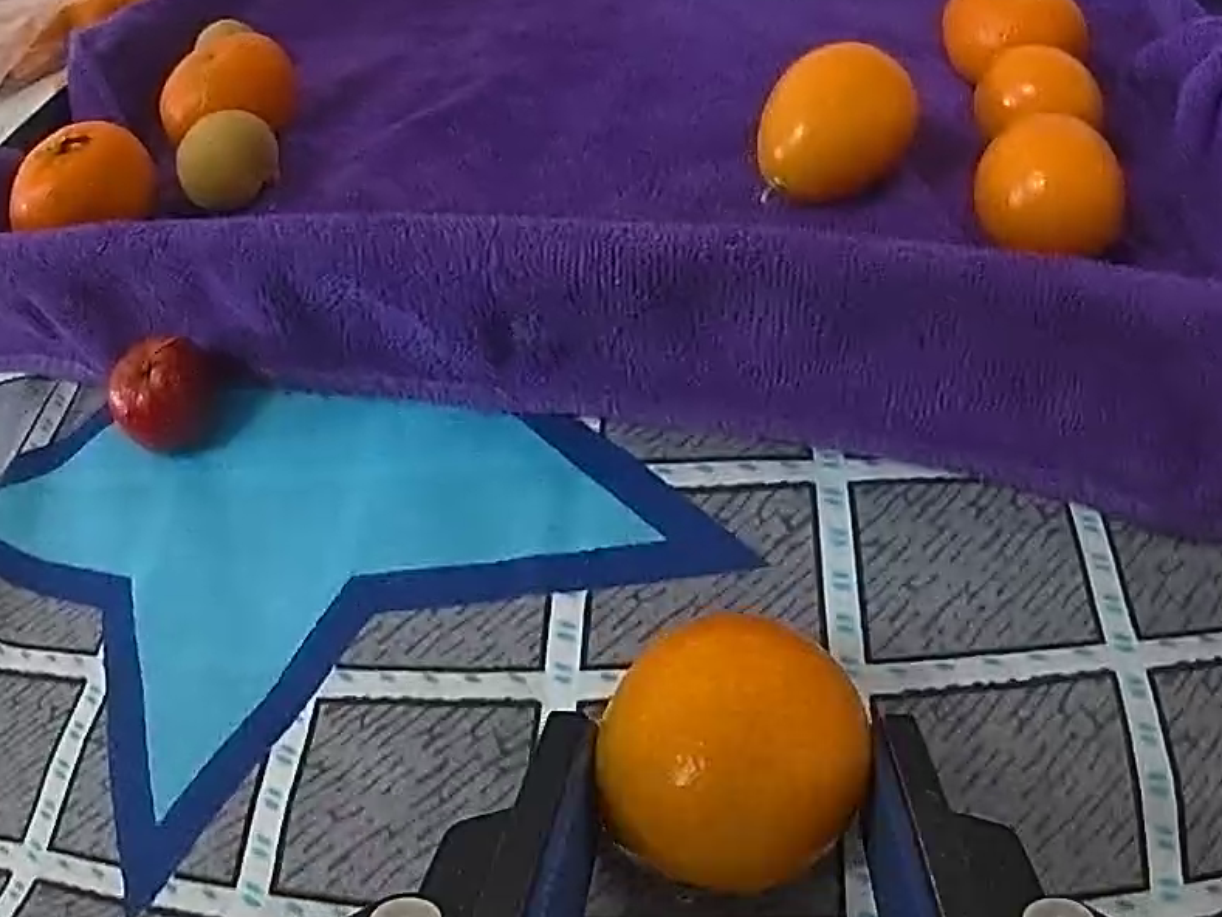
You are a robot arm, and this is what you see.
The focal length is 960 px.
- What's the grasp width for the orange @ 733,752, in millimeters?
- My estimate is 31 mm.
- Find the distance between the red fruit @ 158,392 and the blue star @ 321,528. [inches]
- That's roughly 1.8 in.
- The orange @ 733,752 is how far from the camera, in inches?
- Its depth is about 4.0 in.
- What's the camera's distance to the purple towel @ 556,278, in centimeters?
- Close to 14.7 cm.
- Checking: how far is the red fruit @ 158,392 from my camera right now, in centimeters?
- It's about 15.9 cm away.
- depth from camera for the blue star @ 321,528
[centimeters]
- That's 15.8 cm.
